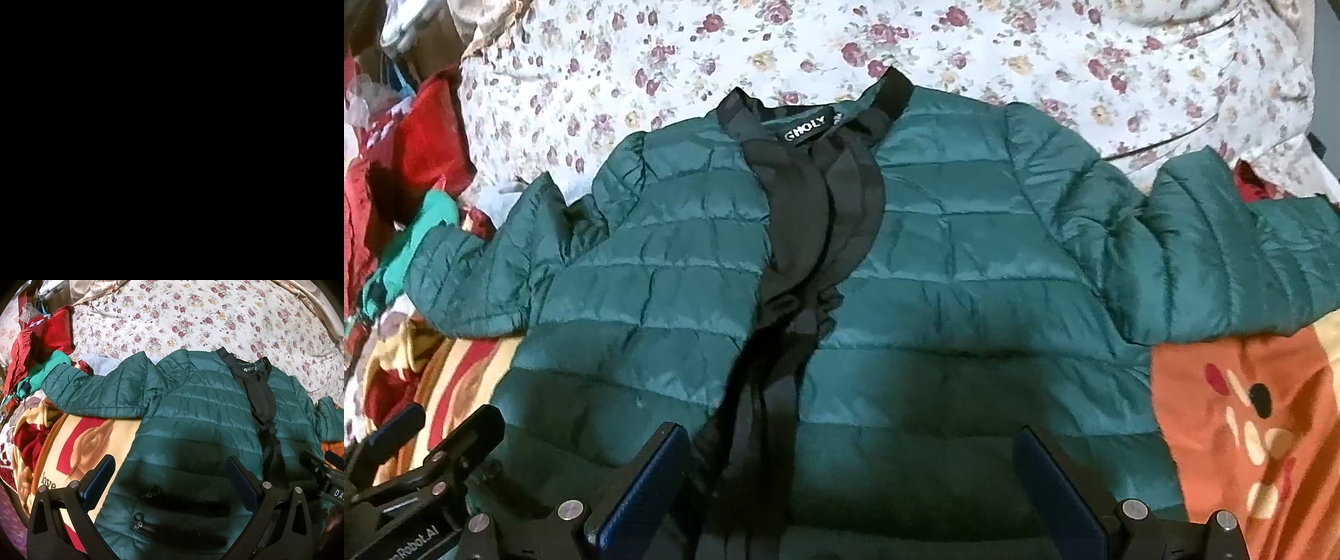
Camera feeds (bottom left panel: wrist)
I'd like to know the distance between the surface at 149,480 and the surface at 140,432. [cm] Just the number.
8.2
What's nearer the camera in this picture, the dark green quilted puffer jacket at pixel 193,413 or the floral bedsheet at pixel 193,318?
dark green quilted puffer jacket
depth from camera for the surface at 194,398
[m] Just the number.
0.250
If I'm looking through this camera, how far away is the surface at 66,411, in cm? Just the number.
26.1
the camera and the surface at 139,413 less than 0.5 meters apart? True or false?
True
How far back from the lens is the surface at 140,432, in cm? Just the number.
20.9
